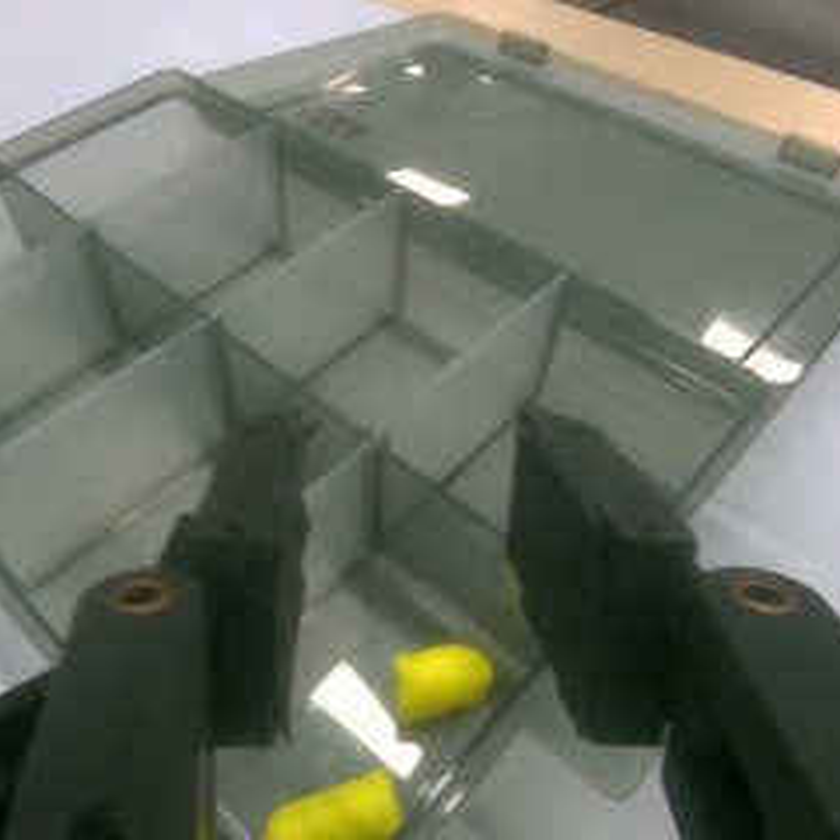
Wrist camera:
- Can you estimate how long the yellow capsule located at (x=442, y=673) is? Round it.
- About 0.02 m.
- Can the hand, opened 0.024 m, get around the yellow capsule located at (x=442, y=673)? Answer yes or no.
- Yes.
